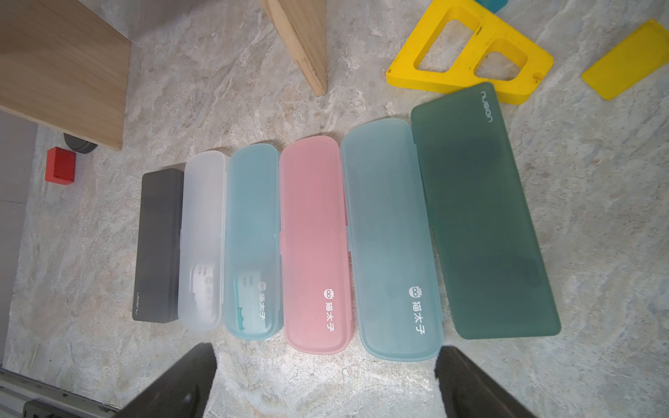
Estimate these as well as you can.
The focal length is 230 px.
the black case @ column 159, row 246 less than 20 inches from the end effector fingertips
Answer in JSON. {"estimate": true}
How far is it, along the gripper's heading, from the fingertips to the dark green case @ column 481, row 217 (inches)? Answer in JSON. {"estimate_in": 4.6}
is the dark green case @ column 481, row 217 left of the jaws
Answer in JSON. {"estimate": false}
